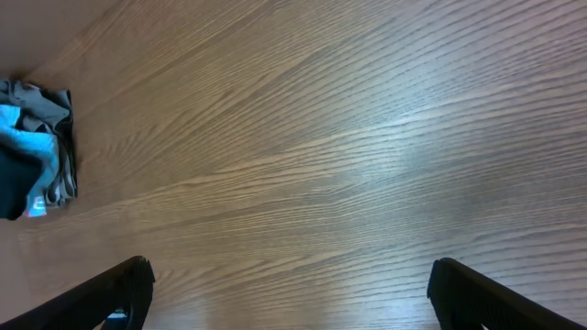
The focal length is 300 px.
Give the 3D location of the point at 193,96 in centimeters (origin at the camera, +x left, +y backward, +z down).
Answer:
(16.9, -52.0, -11.7)

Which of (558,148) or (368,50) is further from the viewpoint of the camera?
(368,50)

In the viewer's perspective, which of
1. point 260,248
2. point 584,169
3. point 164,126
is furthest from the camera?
point 164,126

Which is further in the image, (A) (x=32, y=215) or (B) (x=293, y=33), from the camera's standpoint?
(A) (x=32, y=215)

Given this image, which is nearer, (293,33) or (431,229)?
(431,229)

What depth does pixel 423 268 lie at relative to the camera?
1.255ft

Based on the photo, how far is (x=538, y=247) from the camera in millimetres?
328

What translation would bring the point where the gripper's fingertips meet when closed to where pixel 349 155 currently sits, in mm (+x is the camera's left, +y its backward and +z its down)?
(-82, -315, -46)

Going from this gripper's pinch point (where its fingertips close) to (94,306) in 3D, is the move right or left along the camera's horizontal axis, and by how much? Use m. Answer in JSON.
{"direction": "left", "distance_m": 0.045}

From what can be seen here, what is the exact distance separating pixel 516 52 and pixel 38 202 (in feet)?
2.912

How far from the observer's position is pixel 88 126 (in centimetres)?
65.8

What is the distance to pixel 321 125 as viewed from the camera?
424 millimetres

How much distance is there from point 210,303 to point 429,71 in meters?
0.526

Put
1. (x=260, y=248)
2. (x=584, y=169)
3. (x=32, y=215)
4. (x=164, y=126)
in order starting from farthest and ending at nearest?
(x=32, y=215), (x=164, y=126), (x=260, y=248), (x=584, y=169)

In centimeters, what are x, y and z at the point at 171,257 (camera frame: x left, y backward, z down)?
(23.4, -58.4, 18.5)

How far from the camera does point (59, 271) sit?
0.774 m

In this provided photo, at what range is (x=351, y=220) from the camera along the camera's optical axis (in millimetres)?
418

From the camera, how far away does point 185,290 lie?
1.892ft

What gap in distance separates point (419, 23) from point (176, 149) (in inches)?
17.28

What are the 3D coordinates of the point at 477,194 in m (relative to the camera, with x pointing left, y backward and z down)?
(-0.220, -0.348, 0.037)

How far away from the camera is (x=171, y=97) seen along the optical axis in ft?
1.777

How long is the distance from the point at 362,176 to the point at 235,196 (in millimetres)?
218

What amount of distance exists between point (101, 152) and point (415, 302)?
668 mm

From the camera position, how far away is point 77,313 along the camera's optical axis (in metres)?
0.063

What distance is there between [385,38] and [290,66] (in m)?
0.136

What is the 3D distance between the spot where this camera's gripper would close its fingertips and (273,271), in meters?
0.414

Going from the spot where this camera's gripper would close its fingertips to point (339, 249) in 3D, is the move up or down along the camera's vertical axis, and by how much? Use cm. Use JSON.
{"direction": "down", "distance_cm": 9.0}
